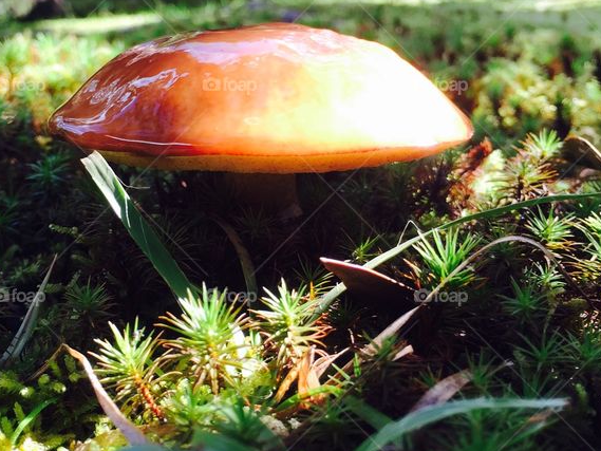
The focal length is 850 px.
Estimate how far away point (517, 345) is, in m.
0.147
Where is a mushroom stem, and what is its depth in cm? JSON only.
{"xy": [265, 192], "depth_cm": 18.7}
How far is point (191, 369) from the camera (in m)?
0.145
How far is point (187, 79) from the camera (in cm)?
15.8
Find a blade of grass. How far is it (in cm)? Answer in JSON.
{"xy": [443, 226], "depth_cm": 15.3}
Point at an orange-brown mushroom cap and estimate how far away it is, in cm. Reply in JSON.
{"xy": [260, 102], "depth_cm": 15.1}
